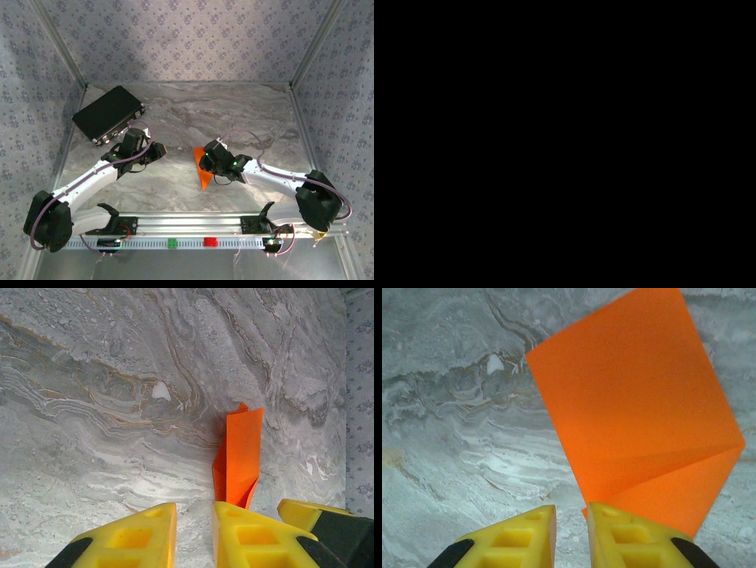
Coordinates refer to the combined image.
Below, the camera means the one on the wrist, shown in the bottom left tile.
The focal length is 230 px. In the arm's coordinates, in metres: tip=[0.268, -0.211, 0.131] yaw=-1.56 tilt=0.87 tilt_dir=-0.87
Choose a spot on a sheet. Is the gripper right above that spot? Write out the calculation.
Sheet: pixel (243, 446)
Spot straight below the gripper: (93, 479)
Error right in the picture ≈ 0.168 m
Error up in the picture ≈ 0.024 m
Picture right, in the arm's axes = (cos(yaw), sin(yaw)) = (cos(-1.56), sin(-1.56)) = (0.011, -1.000)
Picture up, in the arm's axes = (-sin(yaw), cos(yaw)) = (1.000, 0.011)
Move = error right × picture right + error up × picture up = 0.168 × (0.011, -1.000) + 0.024 × (1.000, 0.011) = (0.026, -0.168) m
Goal = tip + move = (0.268, -0.211) + (0.026, -0.168) = (0.294, -0.379) m
Distance to move = √(0.026² + (-0.168)²) = 0.170 m
Lined up (within 0.02 m)? 0.170 ≥ 0.02, so no
